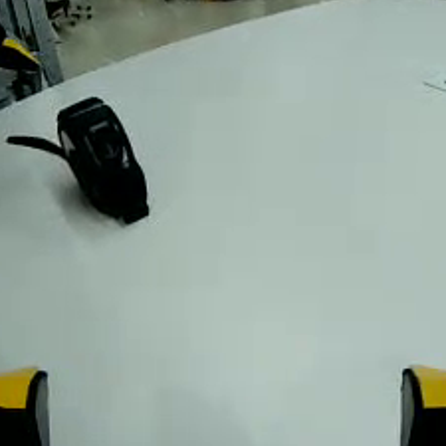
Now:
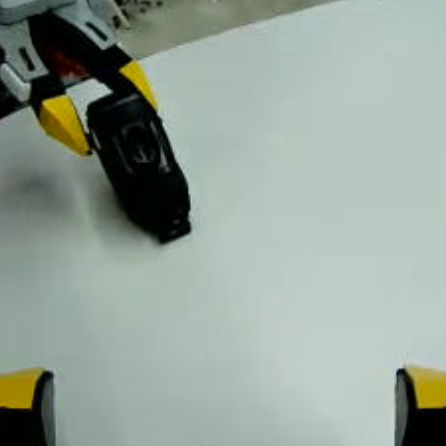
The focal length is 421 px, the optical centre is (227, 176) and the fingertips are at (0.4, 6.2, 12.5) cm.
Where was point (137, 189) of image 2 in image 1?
[104, 182]
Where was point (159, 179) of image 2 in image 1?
[122, 173]
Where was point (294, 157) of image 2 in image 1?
[232, 157]
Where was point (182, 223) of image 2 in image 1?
[142, 214]
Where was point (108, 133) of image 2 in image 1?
[79, 134]
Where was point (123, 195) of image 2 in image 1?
[90, 188]
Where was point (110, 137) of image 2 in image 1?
[81, 137]
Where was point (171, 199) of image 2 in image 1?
[133, 191]
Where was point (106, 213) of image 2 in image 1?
[71, 206]
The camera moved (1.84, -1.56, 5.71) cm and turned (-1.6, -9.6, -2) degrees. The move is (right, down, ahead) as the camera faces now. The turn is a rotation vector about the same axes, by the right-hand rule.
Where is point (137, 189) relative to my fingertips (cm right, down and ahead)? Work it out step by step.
In image 1: (104, 182)
Lens distortion: small
Corrected for the turn = (104, 182) rotated by (1.6, 9.6, 2) degrees = (178, 167)
Parallax in x = 178 - 137 = 41 px
Pixels from centre = 178 - 227 = -49 px
Depth = (focal length · move right - pixels from centre · move ahead) / parallax = (421 · 1.84 - (-49) · 5.71) / 41 = (774.64 - (-279.79)) / 41 = 1054.43 / 41 = 25.7 cm
Right of the camera = (x - centre x) · depth / focal length = (137 - 227) · 25.7 / 421 = -5.5 cm
Down from the camera = (y - centre y) · depth / focal length = (189 - 176) · 25.7 / 421 = 0.8 cm
From the fingertips = (right, down, depth) - fingertips = (-5.5, 0.8, 25.7) - (0.4, 6.2, 12.5) = (-5.9, -5.4, 13.2) cm
Between the fingers? no
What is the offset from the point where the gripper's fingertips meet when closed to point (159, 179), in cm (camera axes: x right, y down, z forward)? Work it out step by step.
In image 1: (122, 173)
Lens distortion: small
Corrected for the turn = (122, 173) rotated by (1.6, 9.6, 2) degrees = (195, 159)
Parallax in x = 195 - 159 = 36 px
Pixels from centre = 195 - 227 = -32 px
Depth = (focal length · move right - pixels from centre · move ahead) / parallax = (421 · 1.84 - (-32) · 5.71) / 36 = (774.64 - (-182.72)) / 36 = 957.36 / 36 = 26.6 cm
Right of the camera = (x - centre x) · depth / focal length = (159 - 227) · 26.6 / 421 = -4.3 cm
Down from the camera = (y - centre y) · depth / focal length = (179 - 176) · 26.6 / 421 = 0.2 cm
From the fingertips = (right, down, depth) - fingertips = (-4.3, 0.2, 26.6) - (0.4, 6.2, 12.5) = (-4.7, -6.0, 14.1) cm
Between the fingers? no
